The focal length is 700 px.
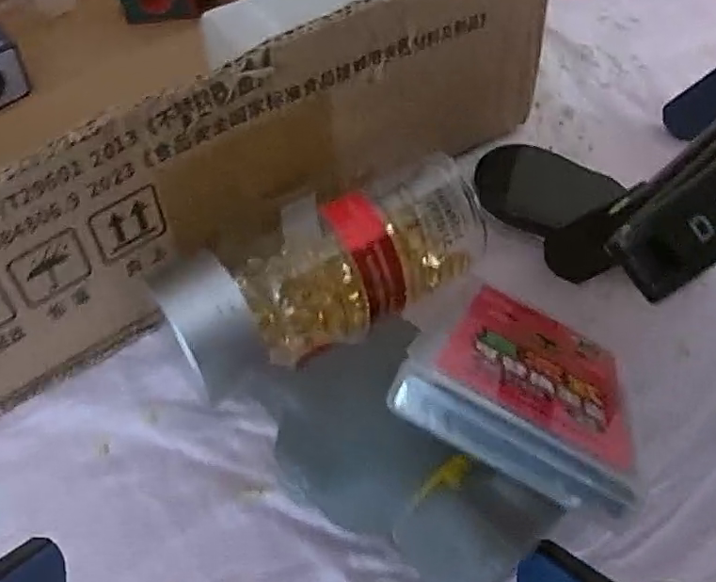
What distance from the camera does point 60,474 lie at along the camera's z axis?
0.179 m

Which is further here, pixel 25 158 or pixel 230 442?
pixel 230 442

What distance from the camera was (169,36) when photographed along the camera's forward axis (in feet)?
0.964

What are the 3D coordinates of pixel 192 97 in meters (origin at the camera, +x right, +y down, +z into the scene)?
(-0.040, -0.048, 0.166)

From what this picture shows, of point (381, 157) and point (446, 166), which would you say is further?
point (381, 157)

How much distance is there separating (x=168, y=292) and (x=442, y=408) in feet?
0.255

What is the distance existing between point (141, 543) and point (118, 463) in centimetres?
2.5

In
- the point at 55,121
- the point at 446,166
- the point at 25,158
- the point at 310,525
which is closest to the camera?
the point at 25,158

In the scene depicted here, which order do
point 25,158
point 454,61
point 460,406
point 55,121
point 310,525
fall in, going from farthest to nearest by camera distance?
1. point 55,121
2. point 454,61
3. point 310,525
4. point 25,158
5. point 460,406

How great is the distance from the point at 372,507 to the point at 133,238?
9.5cm

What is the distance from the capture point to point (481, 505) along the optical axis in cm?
13.5

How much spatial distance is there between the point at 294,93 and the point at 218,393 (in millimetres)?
82

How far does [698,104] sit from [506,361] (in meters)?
0.180

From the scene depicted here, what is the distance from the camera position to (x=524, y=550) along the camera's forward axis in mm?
131

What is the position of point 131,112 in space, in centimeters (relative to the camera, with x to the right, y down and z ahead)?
(-5.2, -4.3, 15.7)

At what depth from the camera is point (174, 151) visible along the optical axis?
0.171 metres

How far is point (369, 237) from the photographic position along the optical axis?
0.179 metres

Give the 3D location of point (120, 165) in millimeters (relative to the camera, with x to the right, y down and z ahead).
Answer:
(-57, -32, 164)

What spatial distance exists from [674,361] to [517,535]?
10.2 centimetres

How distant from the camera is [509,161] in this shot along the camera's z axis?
9.42 inches

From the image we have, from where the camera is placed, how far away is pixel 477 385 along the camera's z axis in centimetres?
13.0

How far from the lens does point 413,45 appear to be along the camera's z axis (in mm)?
199

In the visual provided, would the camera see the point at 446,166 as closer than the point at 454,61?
Yes
